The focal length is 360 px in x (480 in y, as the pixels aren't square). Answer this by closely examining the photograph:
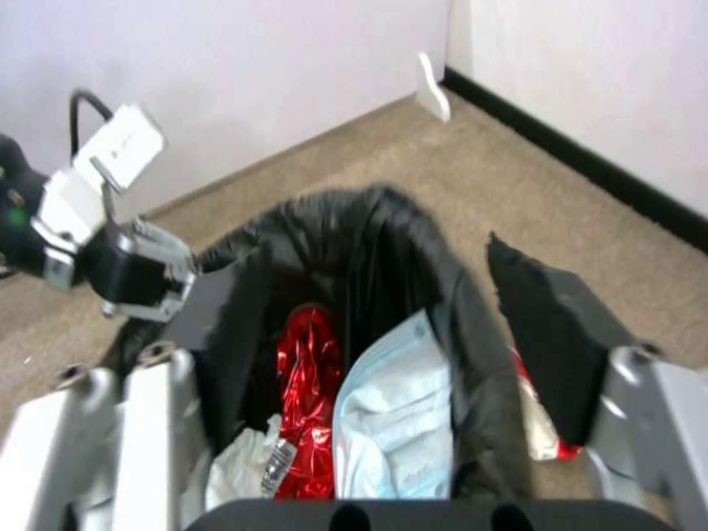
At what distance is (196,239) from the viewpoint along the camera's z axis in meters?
0.805

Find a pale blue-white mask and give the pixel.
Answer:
(395,413)

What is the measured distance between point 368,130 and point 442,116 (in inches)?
8.55

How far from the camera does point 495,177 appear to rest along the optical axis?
867 mm

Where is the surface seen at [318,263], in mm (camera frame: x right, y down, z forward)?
(-27, -2, 265)

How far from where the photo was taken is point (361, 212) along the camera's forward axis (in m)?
0.237

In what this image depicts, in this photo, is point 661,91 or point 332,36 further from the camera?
point 332,36

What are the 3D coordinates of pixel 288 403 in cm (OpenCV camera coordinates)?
(-5.0, 7.6, 26.7)

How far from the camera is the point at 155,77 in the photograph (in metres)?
0.729

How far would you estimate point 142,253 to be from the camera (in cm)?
23.2

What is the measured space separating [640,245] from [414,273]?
0.733 meters

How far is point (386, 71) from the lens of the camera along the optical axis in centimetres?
101.3

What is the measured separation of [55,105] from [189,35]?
0.870 ft

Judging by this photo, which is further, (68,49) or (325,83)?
(325,83)

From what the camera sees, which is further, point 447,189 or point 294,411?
point 447,189

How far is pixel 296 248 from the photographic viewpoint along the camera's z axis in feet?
0.865

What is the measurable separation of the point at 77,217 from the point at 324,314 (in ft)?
0.553

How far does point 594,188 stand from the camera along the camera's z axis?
0.818 metres
